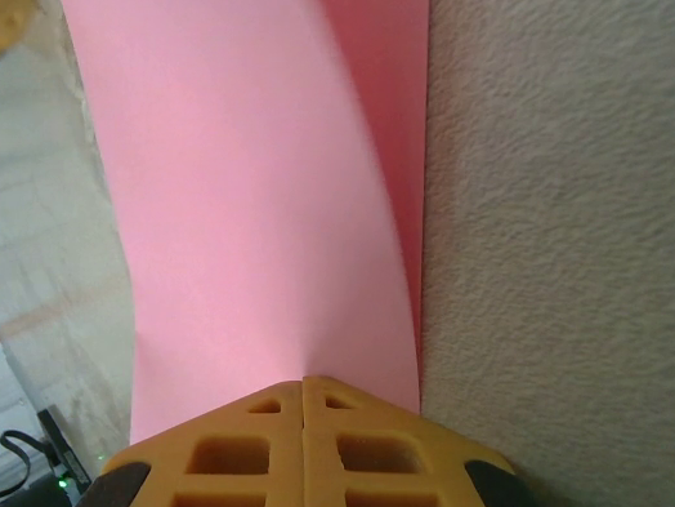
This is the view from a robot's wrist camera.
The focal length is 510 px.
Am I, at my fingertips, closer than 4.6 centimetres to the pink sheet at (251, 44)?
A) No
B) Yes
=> A
